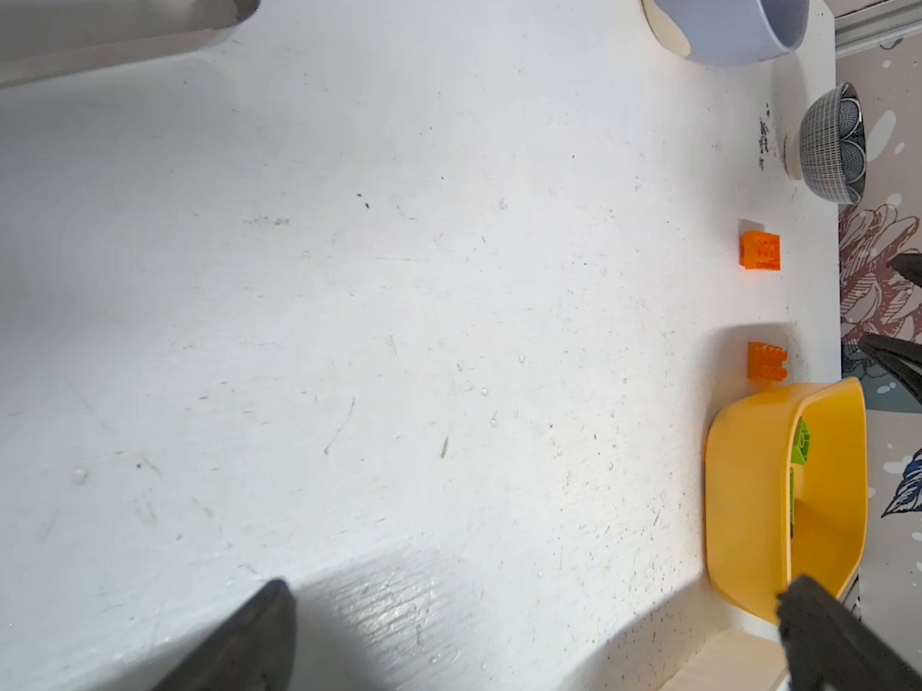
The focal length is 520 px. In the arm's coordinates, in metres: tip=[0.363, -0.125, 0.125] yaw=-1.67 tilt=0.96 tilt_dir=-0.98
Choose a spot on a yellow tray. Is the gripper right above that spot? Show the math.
Yellow tray: pixel (757, 555)
Spot straight below the gripper: (276, 494)
Gap right in the picture ≈ 0.300 m
Gap up in the picture ≈ -0.087 m
Picture right, in the arm's axes = (cos(yaw), sin(yaw)) = (cos(-1.67), sin(-1.67)) = (-0.099, -0.995)
Picture up, in the arm's axes = (-sin(yaw), cos(yaw)) = (0.995, -0.099)
Move = gap right * picture right + gap up * picture up = 0.300 * (-0.099, -0.995) + (-0.087) * (0.995, -0.099) = (-0.116, -0.290) m
Goal = tip + move = (0.363, -0.125) + (-0.116, -0.290) = (0.247, -0.415) m
Distance to move = sqrt((-0.116)^2 + (-0.290)^2) = 0.312 m
Lined up (within 0.02 m)? 0.312 >= 0.02, so no
